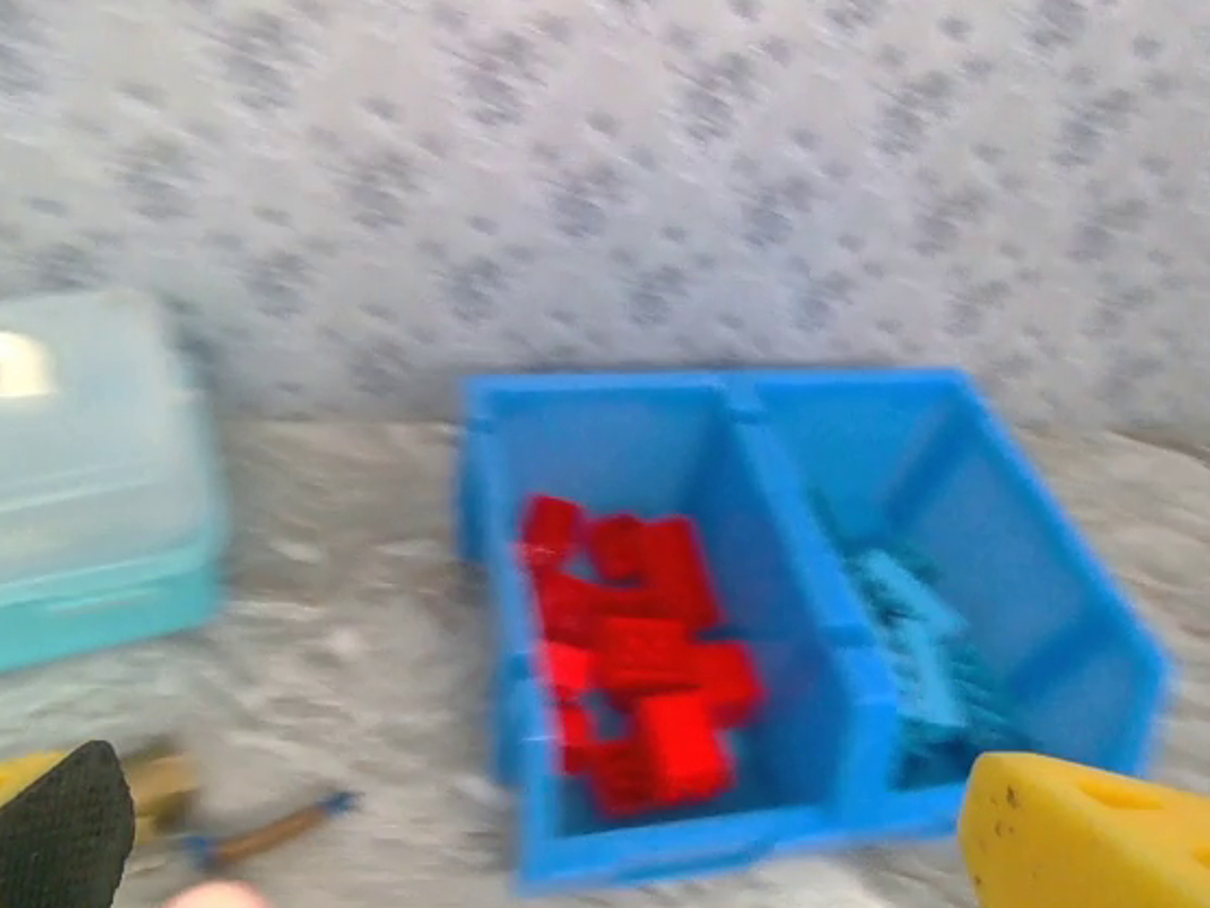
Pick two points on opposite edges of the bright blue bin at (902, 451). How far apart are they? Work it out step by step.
True size ≈ 24.6 cm
Edges: (778, 371), (850, 842)
Size in the image = √((850 - 778)² + (842 - 371)²) = 476 px
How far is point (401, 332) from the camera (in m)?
0.541
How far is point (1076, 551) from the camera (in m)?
0.429
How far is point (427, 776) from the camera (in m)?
0.423
